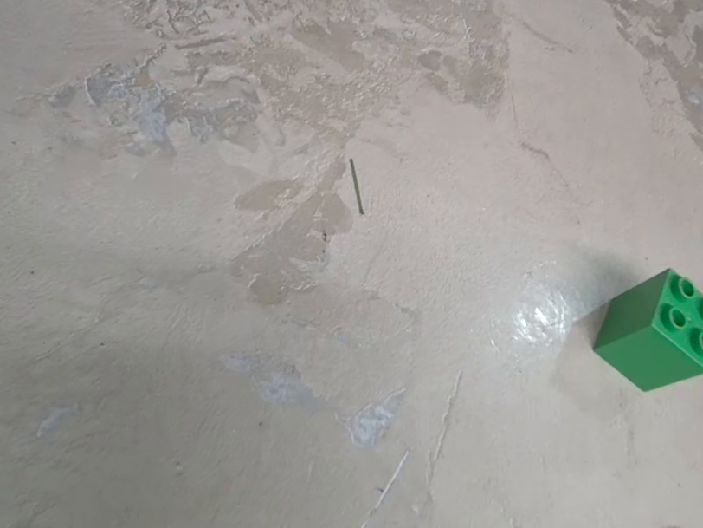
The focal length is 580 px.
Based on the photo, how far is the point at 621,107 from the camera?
0.331 metres

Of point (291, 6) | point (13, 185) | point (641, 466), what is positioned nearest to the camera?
point (13, 185)

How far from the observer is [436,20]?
1.036ft

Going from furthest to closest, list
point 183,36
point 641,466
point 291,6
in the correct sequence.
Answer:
point 291,6
point 183,36
point 641,466

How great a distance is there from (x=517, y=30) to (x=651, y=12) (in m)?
0.119

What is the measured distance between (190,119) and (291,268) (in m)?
0.074

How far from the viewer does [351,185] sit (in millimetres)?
260

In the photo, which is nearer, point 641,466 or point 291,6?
point 641,466

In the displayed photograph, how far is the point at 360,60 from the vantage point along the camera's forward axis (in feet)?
0.949

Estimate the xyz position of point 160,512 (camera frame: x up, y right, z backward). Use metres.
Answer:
(-0.075, -0.061, -0.193)

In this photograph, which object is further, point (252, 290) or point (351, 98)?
point (351, 98)

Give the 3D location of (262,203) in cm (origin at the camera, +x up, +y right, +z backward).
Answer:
(2.3, -3.6, -24.5)

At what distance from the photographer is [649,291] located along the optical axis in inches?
9.74

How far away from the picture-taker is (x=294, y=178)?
254mm

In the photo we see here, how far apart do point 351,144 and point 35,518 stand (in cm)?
17.7

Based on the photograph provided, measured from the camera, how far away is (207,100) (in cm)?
25.8

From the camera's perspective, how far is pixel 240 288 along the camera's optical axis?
229 millimetres

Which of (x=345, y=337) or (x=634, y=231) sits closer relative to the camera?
(x=345, y=337)

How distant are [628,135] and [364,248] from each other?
181 mm

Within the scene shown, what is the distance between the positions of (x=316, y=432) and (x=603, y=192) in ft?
0.639

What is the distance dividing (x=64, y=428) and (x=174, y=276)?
0.060 metres

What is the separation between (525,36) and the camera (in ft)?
1.084

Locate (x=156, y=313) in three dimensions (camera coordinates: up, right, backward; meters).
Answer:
(-0.017, -0.069, -0.217)
